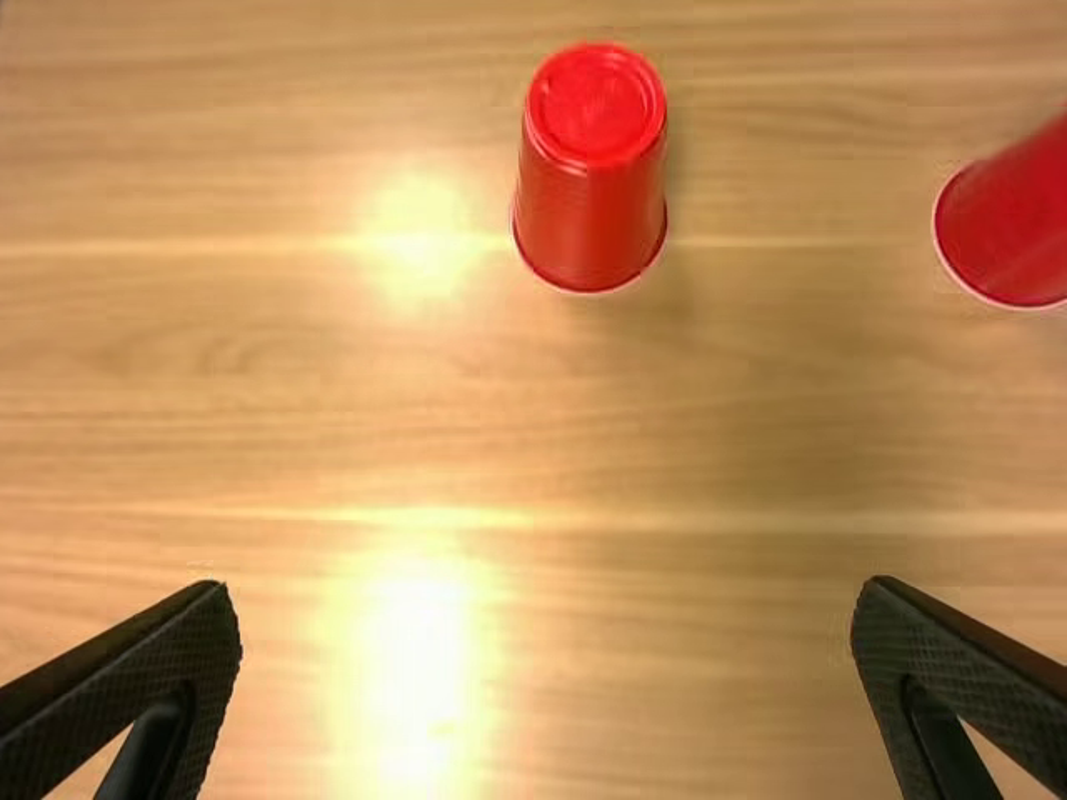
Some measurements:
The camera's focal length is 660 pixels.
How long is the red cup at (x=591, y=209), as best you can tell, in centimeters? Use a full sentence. Physically, the red cup at (x=591, y=209) is about 13.1 centimetres in length.
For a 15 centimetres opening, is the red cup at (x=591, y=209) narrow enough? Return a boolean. true
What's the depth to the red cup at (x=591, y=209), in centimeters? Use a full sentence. From the lens, the red cup at (x=591, y=209) is about 30.8 centimetres away.
